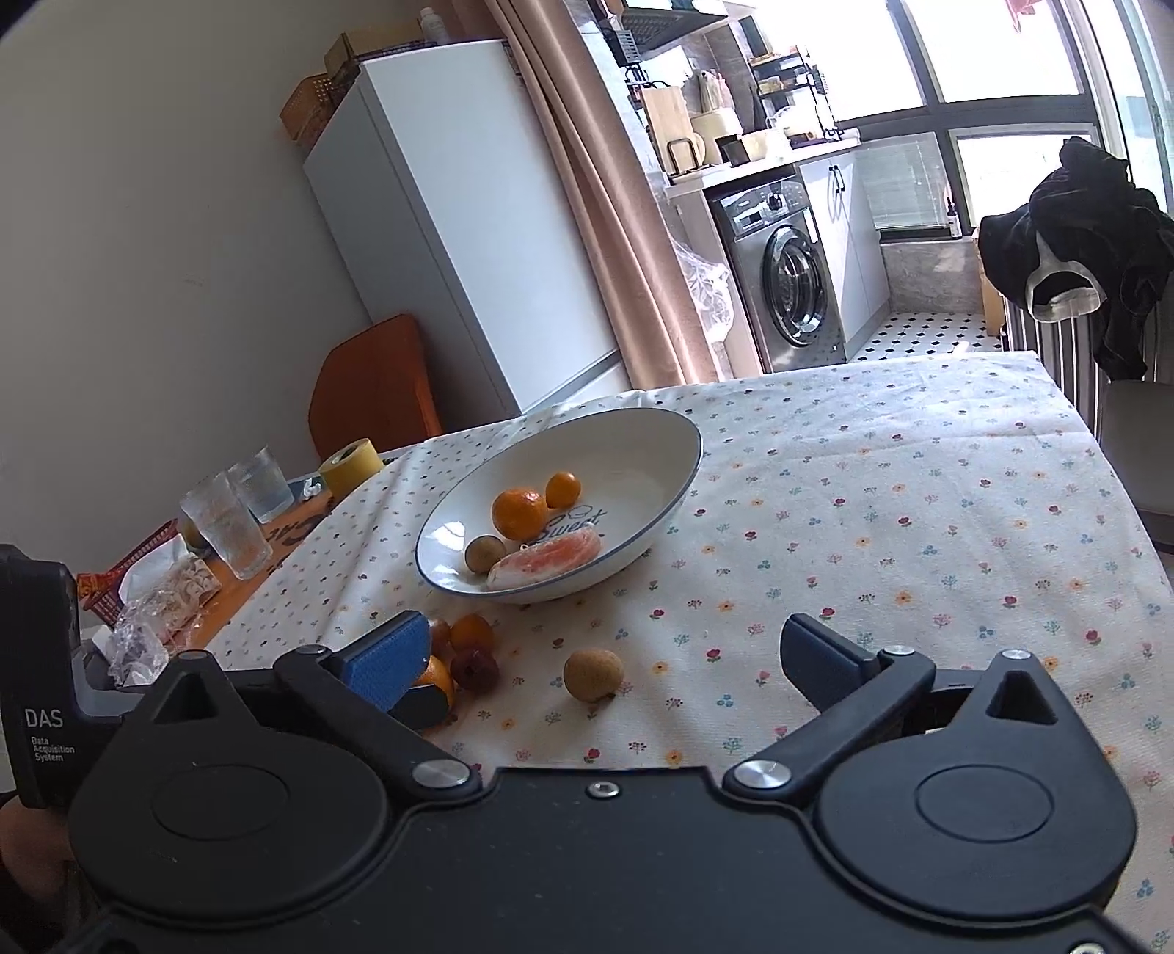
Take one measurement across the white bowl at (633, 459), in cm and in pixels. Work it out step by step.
Real size: about 19.5 cm
Edges: (421, 573), (700, 449)
Size in the image = sqrt((700 - 421)^2 + (573 - 449)^2) = 305 px
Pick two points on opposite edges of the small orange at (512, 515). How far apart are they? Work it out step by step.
Real size: about 4.1 cm
Edges: (491, 515), (549, 515)
Size in the image = 549 - 491 = 58 px
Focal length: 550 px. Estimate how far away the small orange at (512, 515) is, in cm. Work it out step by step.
Depth = focal length * real size / size in the image = 550 * 4.1 / 58 = 38.9 cm
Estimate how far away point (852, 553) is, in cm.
26.0
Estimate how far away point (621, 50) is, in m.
1.28
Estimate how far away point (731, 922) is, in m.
0.04
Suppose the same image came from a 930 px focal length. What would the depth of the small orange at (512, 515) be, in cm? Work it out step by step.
Depth = focal length * real size / size in the image = 930 * 4.1 / 58 = 65.7 cm
